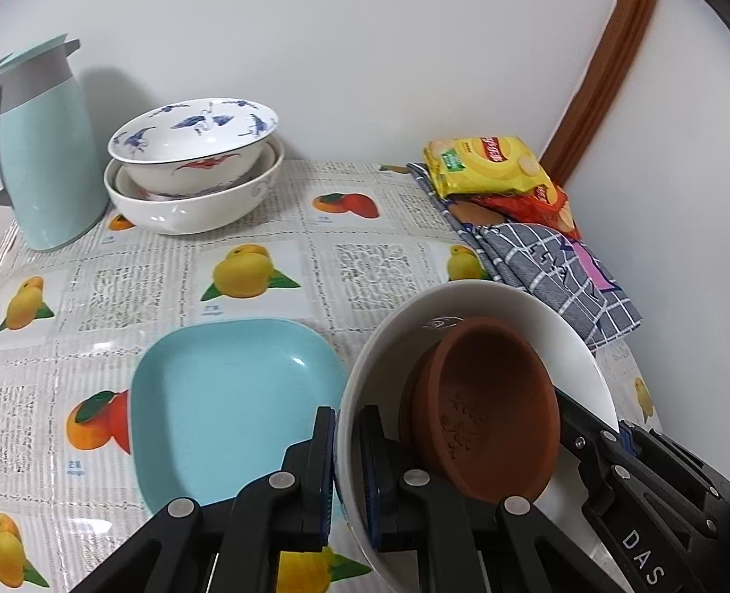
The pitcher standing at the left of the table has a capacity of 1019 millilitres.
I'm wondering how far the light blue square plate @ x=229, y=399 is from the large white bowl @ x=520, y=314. The vector from the large white bowl @ x=520, y=314 to the light blue square plate @ x=229, y=399 has a length of 18.6 cm.
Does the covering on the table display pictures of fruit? Yes, the table covering displays pictures of fruit.
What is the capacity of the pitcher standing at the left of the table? The pitcher has a capacity of 1019 millilitres.
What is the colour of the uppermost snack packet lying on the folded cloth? Yellow
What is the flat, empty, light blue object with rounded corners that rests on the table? A square plate
